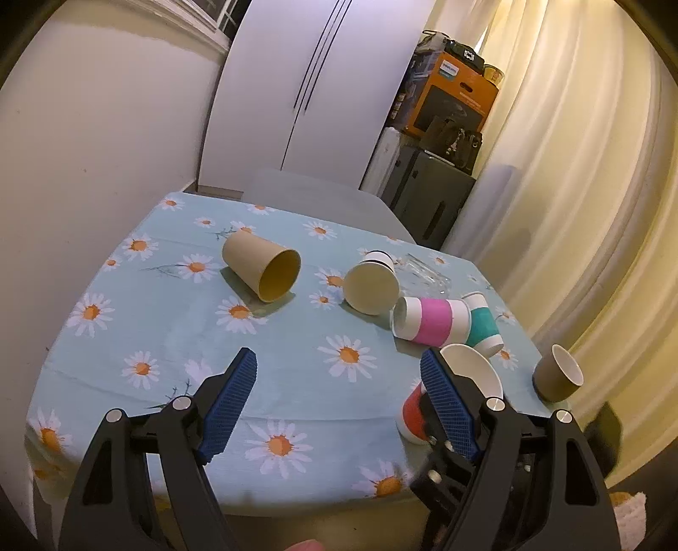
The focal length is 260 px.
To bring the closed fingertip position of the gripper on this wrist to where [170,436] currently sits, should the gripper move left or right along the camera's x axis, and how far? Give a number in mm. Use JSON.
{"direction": "left", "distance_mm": 49}

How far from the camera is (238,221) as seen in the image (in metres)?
0.43

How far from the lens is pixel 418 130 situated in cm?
113.7

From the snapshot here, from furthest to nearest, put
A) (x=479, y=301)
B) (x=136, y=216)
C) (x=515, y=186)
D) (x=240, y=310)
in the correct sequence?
(x=515, y=186), (x=136, y=216), (x=479, y=301), (x=240, y=310)

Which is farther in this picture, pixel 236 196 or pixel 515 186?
pixel 236 196

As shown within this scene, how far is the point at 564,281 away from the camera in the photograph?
701 millimetres

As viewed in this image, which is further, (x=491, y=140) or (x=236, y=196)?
(x=236, y=196)

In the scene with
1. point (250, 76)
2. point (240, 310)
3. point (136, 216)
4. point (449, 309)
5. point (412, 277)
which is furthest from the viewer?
point (250, 76)

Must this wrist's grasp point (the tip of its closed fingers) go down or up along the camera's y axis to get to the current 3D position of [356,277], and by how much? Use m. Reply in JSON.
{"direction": "up", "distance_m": 0.043}

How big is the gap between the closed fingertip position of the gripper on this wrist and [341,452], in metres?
0.13

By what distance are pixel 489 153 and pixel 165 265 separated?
1417mm

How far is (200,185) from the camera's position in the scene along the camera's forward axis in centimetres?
137.8

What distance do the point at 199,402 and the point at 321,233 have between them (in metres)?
0.45

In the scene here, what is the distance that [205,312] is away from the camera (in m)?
0.26

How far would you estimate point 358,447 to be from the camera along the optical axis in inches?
7.88

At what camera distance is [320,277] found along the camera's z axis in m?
0.39

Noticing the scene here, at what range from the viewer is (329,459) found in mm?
183

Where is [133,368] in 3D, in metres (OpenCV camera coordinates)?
(-0.188, 0.077, 0.173)

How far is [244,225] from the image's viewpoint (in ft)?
1.41

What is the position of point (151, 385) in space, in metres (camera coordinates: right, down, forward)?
(-0.165, 0.088, 0.172)

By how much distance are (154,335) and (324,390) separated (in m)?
0.18

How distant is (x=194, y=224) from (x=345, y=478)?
41.4 centimetres

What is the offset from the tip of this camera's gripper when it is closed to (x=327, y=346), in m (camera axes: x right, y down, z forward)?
(-0.014, 0.035, 0.155)

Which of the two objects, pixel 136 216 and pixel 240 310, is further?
pixel 136 216

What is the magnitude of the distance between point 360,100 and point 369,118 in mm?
126

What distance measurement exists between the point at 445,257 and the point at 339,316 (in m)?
0.42

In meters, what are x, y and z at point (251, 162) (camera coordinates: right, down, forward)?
(-0.523, -0.713, 1.362)
